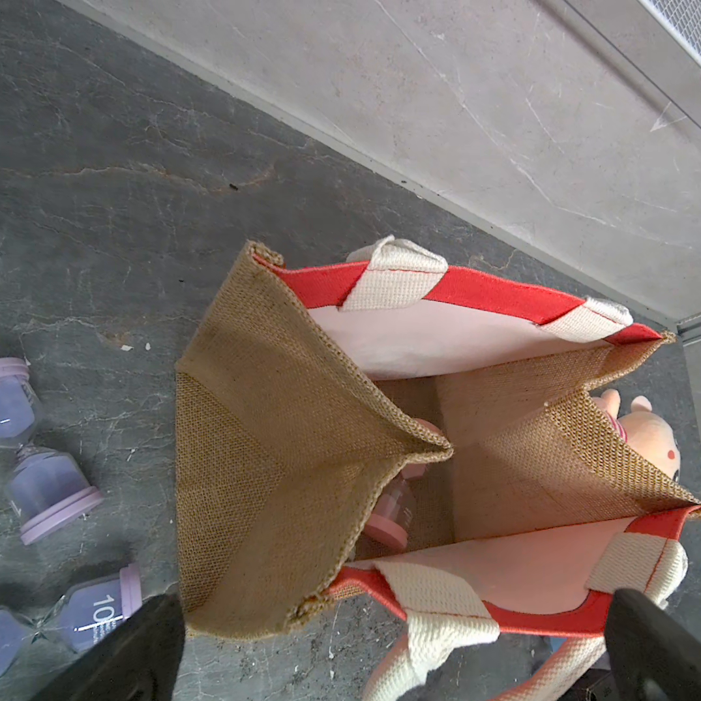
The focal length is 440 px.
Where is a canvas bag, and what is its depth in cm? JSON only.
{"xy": [325, 354], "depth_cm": 17.3}
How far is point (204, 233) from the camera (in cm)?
38.6
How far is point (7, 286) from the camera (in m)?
0.30
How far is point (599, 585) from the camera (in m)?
0.21
